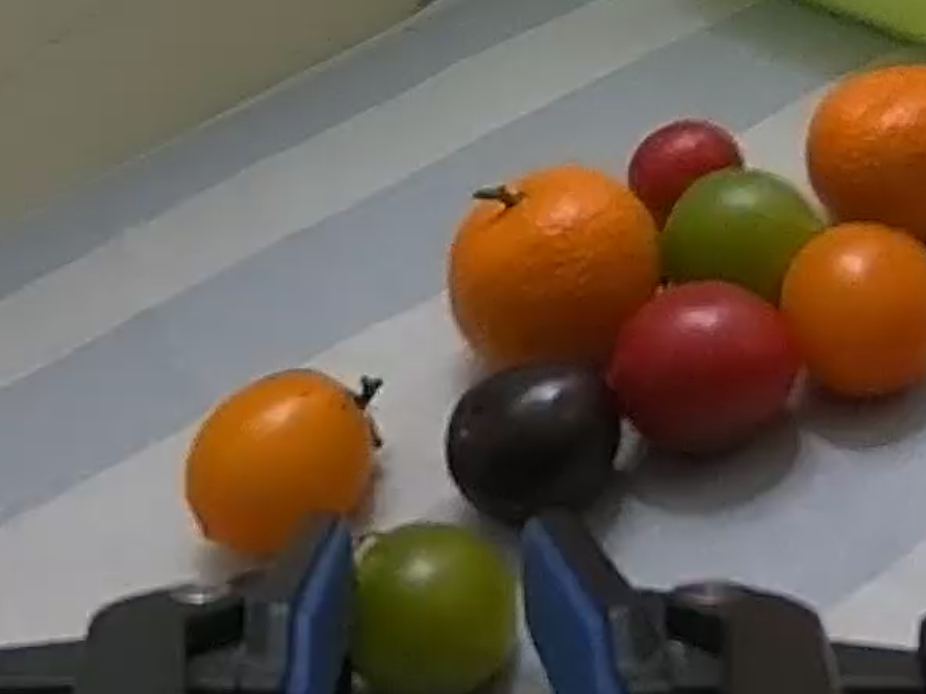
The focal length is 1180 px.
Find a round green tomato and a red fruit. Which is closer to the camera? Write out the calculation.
Round green tomato: at (430, 631), depth ≈ 16.0 cm
Red fruit: at (703, 362), depth ≈ 18.5 cm
Comparison: 16.0 < 18.5
Closer: round green tomato
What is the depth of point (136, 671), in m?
0.095
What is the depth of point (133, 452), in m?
0.253
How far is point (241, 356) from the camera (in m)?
0.274
